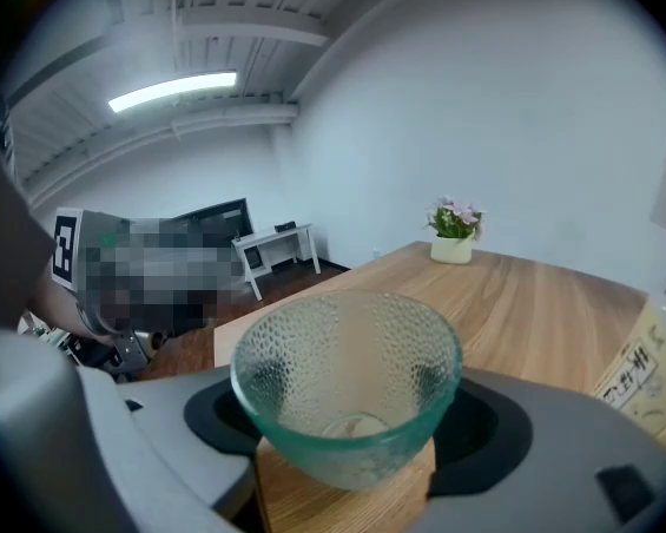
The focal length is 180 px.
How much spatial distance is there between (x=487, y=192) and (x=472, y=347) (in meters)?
0.89

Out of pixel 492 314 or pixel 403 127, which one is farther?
pixel 403 127

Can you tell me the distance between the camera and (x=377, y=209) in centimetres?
134.4

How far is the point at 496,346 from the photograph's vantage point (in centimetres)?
15.9

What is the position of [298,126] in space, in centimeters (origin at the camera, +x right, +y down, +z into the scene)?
(-42.5, -163.8, 181.4)

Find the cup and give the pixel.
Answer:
(345, 382)

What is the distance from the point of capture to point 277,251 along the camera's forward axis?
8.798 ft

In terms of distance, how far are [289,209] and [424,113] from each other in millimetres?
2106

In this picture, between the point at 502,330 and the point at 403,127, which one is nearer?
the point at 502,330

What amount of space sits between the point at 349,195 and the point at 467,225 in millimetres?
1342

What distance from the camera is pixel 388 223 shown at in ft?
4.29

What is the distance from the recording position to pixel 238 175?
217.1cm

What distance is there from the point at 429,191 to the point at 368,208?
55.8 centimetres

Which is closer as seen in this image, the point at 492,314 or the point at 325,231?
the point at 492,314

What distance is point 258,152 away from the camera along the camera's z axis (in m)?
2.20

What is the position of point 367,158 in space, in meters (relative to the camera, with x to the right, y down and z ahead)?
(0.247, -0.821, 1.235)

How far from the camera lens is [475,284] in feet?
0.95

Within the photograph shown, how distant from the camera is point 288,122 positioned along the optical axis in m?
1.88
